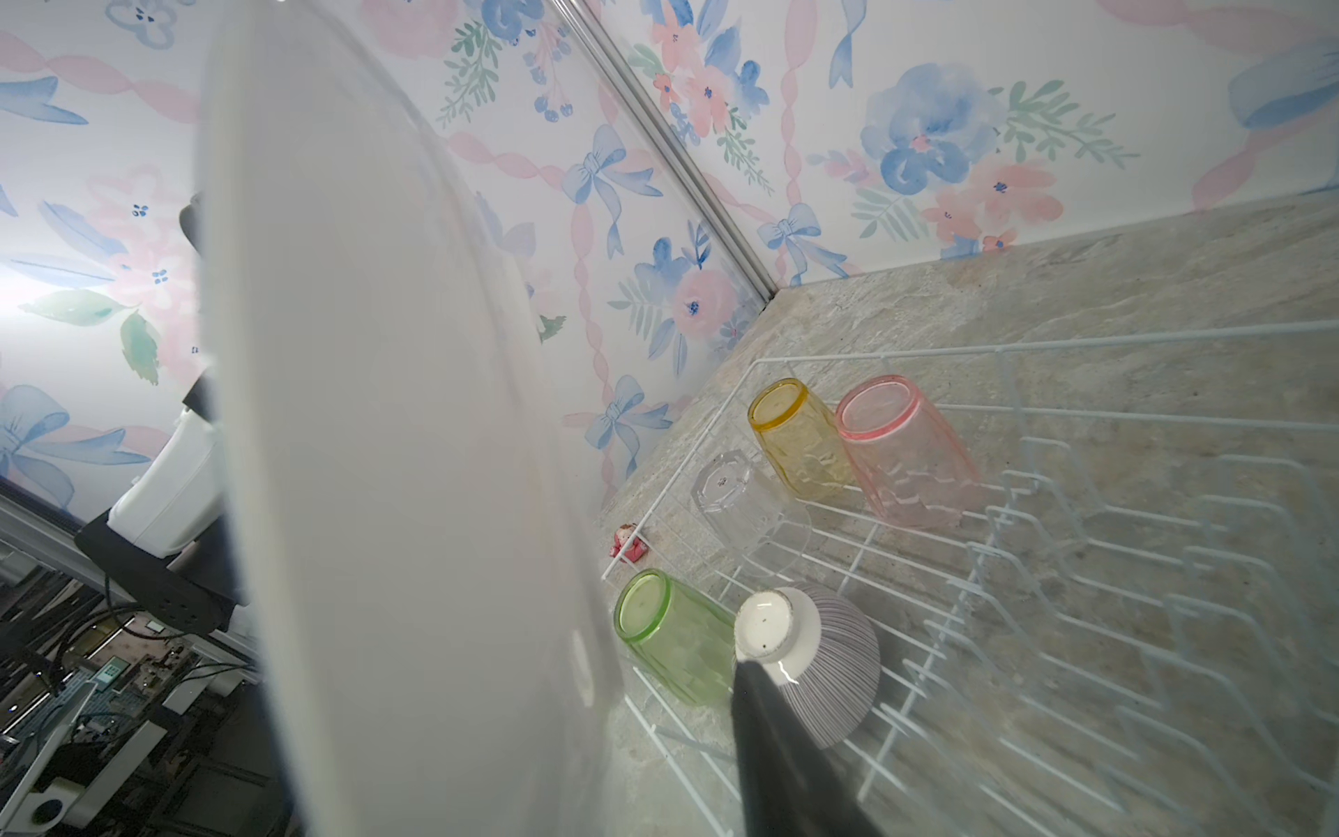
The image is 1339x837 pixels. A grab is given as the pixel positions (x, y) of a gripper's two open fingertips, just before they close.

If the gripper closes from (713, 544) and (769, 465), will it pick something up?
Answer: Yes

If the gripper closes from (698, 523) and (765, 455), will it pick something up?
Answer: Yes

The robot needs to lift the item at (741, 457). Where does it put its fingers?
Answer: [[707, 538], [776, 469]]

